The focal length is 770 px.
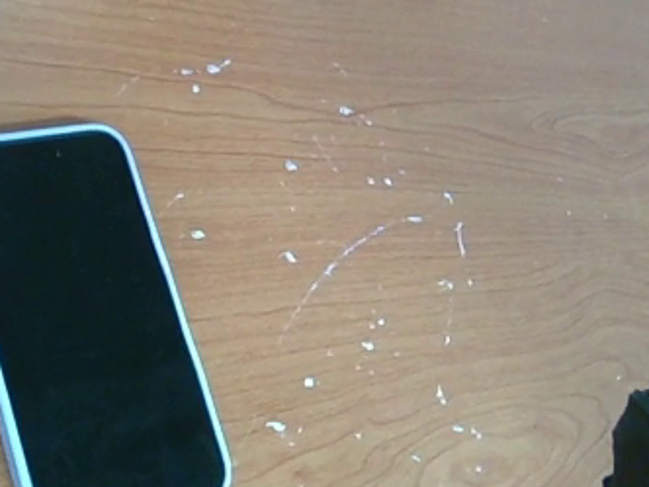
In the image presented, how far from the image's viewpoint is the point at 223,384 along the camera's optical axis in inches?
12.30

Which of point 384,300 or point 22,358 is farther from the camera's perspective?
point 384,300

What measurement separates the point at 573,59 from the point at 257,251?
13.86 inches

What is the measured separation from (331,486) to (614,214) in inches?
12.42

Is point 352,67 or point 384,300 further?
point 352,67

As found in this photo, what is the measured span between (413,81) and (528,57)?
13.3 cm

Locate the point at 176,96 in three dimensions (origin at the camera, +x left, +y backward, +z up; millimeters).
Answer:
(67, -338, 66)

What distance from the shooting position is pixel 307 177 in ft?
1.230

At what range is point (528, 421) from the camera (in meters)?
0.426

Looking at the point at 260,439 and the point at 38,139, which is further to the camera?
the point at 260,439

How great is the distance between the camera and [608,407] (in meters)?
0.474

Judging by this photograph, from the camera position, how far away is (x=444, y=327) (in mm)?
405

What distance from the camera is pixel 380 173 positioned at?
40.9cm

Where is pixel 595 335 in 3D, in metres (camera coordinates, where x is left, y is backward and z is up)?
(-0.161, -0.488, -0.054)

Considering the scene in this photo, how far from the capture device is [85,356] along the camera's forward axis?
0.872 ft

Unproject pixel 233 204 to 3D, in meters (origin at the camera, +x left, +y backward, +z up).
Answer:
(0.041, -0.341, 0.018)

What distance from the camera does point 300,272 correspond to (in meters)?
0.355

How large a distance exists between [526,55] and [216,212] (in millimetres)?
304

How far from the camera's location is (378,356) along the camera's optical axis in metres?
0.370

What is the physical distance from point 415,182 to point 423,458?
0.142 metres

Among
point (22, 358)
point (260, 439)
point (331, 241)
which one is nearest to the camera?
point (22, 358)

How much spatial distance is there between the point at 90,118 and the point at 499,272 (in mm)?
249

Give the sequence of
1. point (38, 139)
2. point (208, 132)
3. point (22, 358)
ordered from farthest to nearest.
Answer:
point (208, 132) → point (38, 139) → point (22, 358)
